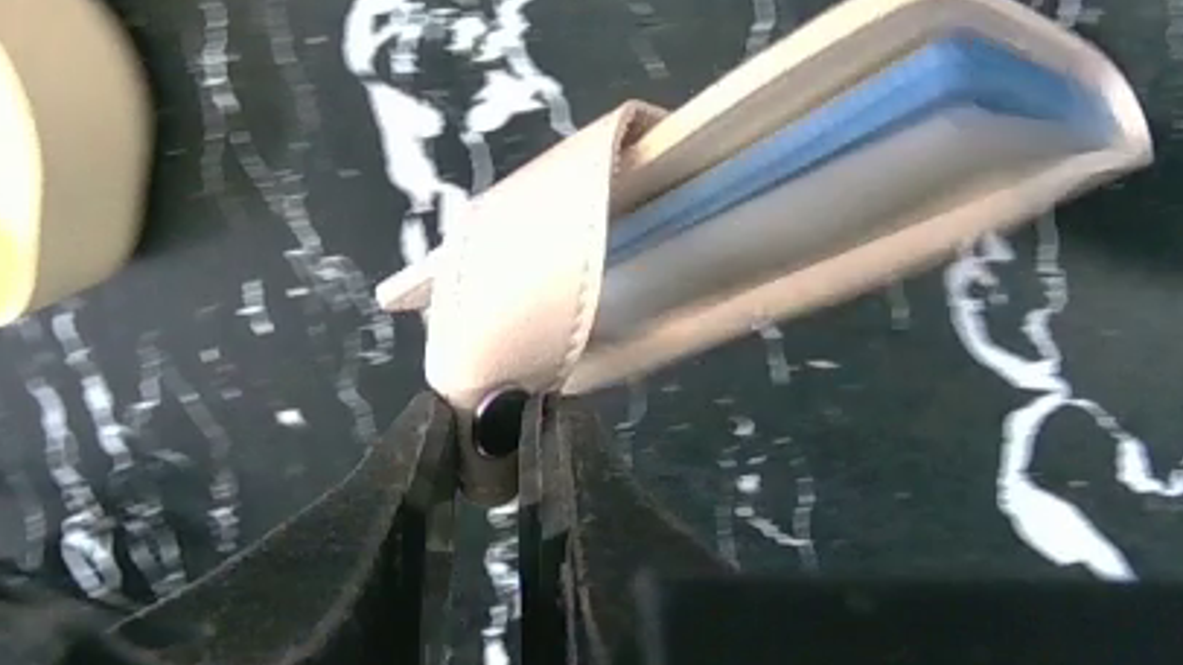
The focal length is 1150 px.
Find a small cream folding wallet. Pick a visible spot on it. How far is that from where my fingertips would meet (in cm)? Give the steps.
Where the fingertips would meet: pixel (493, 411), depth ≈ 14.9 cm
Small cream folding wallet: pixel (925, 118), depth ≈ 13.9 cm
Forward = object depth − fingertip depth = 13.9 − 14.9 = -1.0 cm
Right of the fingertips ≈ 5.3 cm
Down from the fingertips ≈ -3.7 cm
Distance = √(forward² + right² + down²) = √((-1.0)² + 5.3² + (-3.7)²) = 6.5 cm
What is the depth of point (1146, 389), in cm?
19.9
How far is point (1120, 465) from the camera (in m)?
0.207
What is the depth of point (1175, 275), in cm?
19.1
